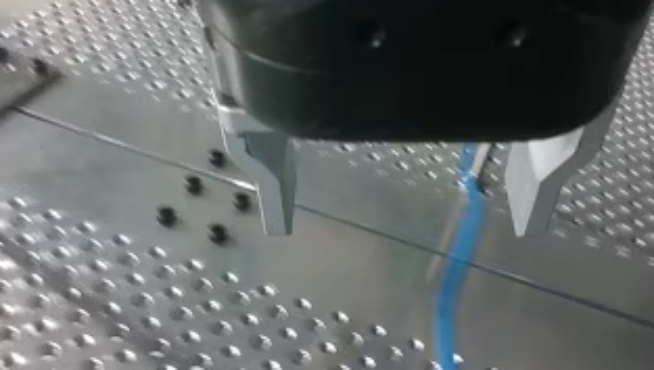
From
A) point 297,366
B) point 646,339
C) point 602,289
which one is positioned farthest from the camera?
point 602,289

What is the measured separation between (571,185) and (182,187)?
10.24 inches

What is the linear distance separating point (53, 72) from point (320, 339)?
0.268 meters

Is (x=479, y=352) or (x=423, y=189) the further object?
(x=423, y=189)

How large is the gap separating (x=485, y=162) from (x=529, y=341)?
0.430 ft

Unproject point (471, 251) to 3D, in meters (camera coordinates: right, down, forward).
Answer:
(0.084, 0.039, 0.367)

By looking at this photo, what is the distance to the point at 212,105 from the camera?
1.440ft

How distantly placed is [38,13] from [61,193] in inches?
8.35

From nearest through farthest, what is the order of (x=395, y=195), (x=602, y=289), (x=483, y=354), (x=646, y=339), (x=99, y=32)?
(x=483, y=354)
(x=646, y=339)
(x=602, y=289)
(x=395, y=195)
(x=99, y=32)

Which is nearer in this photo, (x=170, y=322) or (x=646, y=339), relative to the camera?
(x=170, y=322)

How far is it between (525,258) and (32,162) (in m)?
0.288

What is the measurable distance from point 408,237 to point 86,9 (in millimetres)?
327

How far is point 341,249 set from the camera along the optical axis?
351mm

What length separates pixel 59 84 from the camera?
42.9 cm

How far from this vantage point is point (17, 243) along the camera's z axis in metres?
0.320

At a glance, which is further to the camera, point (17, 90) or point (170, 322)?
point (17, 90)

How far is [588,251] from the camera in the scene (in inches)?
15.08

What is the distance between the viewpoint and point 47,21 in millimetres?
489

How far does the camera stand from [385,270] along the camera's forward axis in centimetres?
34.4

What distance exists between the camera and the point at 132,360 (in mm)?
281

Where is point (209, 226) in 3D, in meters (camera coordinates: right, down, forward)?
(-0.062, 0.022, 0.343)

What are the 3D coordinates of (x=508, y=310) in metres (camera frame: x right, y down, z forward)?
(0.097, 0.067, 0.337)

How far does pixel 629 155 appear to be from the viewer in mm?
476
